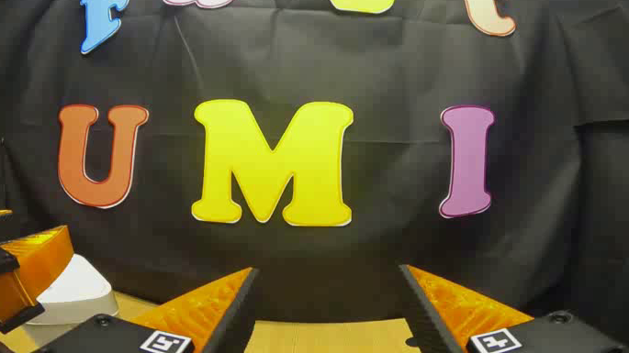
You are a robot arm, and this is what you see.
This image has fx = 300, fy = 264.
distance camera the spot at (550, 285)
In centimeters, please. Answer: 65.3 cm.
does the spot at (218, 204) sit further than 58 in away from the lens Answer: No.
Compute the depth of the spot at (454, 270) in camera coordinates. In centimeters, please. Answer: 68.3 cm.
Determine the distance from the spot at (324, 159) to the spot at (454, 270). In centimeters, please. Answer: 48.2 cm.
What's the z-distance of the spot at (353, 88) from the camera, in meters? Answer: 0.654 m.
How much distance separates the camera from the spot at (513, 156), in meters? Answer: 0.654 m.
